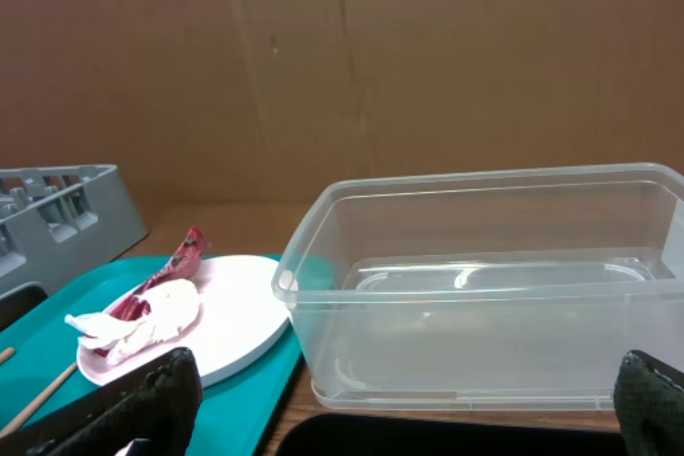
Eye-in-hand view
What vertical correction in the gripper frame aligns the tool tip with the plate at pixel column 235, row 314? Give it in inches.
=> Go 7.6 inches down.
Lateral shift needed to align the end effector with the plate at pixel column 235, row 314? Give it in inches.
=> Best guess: 6.5 inches to the left.
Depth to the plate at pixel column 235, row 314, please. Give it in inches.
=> It's about 16.5 inches away.
